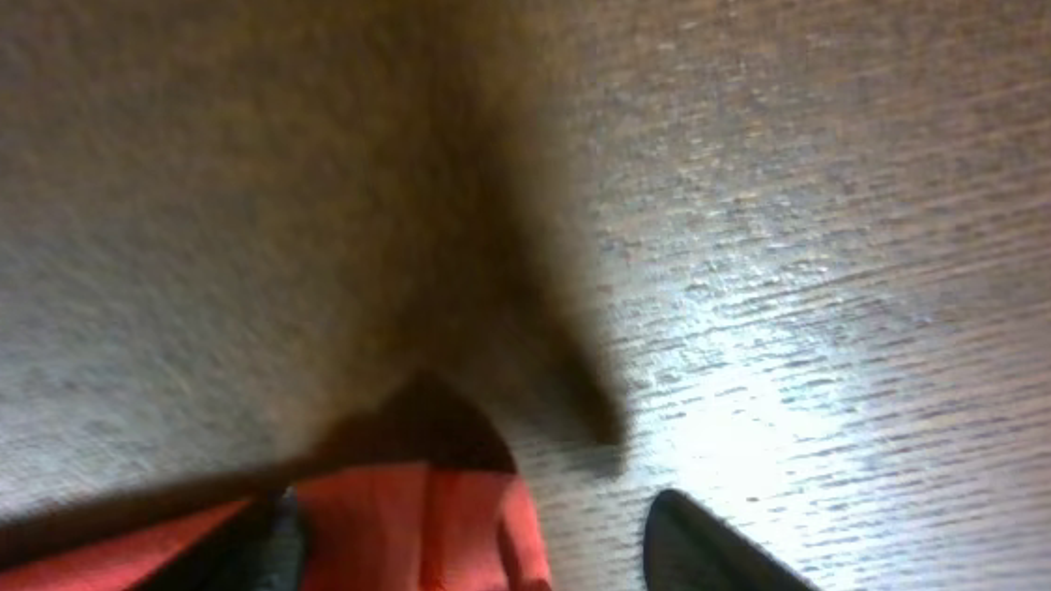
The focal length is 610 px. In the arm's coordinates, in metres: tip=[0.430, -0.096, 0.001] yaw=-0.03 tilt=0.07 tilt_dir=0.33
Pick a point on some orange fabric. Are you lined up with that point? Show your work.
Orange fabric: pixel (429, 558)
Going straight down, the gripper lands at: (470, 519)
Error right in the image ≈ -0.007 m
Error up in the image ≈ -0.003 m
Image right, in the arm's axes = (cos(yaw), sin(yaw)) = (cos(-0.03), sin(-0.03)) = (1.000, -0.030)
Image up, in the arm's axes = (-sin(yaw), cos(yaw)) = (0.030, 1.000)
Move = error right · image right + error up · image up = -0.007 · (1.000, -0.030) + (-0.003) · (0.030, 1.000) = (-0.007, -0.003) m
New position = tip + move = (0.430, -0.096) + (-0.007, -0.003) = (0.423, -0.099) m
Length of the move = √((-0.007)² + (-0.003)²) = 0.008 m
Lined up (within 0.02 m)? 0.008 < 0.02, so yes
